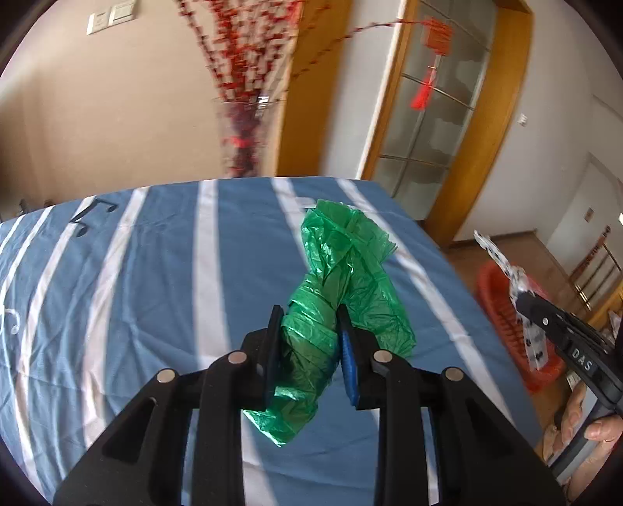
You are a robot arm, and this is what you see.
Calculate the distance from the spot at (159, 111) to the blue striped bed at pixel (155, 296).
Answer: 26 inches
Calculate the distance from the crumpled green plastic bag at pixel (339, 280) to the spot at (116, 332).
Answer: 9 inches
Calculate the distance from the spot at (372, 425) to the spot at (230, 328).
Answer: 6 inches
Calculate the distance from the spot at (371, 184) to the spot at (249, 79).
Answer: 13 inches
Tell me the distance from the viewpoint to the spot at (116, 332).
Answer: 7 inches
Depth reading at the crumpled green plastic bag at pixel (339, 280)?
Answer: 5 inches
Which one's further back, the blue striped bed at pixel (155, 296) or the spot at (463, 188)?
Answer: the spot at (463, 188)
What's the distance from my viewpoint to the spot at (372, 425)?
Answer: 6 inches
